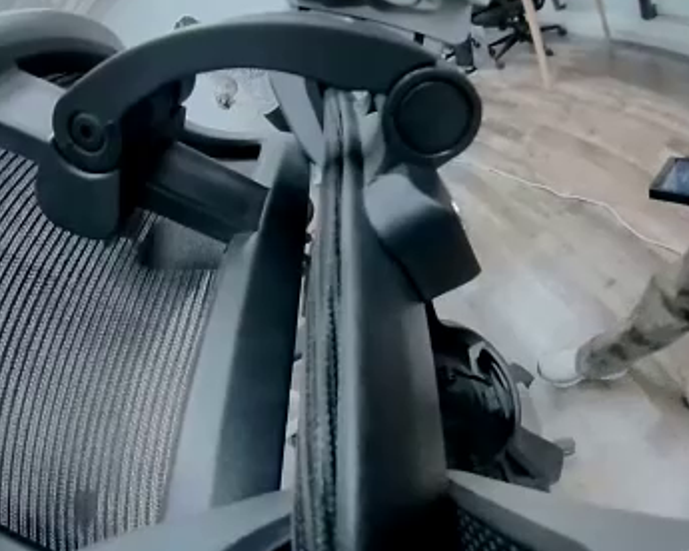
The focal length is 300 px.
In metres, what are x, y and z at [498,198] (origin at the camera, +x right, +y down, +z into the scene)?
(0.692, -0.377, 1.284)

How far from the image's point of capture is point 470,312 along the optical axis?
1.11 meters

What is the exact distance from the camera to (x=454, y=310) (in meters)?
1.17

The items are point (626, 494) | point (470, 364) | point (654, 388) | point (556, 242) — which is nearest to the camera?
point (470, 364)

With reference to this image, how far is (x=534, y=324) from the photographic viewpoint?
35.64 inches

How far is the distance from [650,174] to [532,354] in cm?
88.7

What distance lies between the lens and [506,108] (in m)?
1.58

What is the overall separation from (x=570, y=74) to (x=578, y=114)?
0.47 meters

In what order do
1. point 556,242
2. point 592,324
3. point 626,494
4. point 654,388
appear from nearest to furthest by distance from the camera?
point 626,494
point 654,388
point 592,324
point 556,242

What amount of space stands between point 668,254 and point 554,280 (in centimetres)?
41.2

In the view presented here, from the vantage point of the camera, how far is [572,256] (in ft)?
2.99

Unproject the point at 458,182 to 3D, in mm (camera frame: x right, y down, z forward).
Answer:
(584, -508, 1523)

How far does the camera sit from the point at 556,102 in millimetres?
1343

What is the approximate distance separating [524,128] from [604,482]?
1646mm

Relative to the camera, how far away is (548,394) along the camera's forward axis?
0.75m

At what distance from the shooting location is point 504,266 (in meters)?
1.10

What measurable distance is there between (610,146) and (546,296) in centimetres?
79.9

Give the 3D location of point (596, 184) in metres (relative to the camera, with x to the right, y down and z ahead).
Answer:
(0.987, -0.416, 0.970)

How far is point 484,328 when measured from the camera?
103.5cm

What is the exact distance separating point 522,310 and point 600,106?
1204mm

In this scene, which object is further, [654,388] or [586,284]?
[586,284]

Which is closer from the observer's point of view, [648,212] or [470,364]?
[470,364]

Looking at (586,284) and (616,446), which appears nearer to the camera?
(616,446)
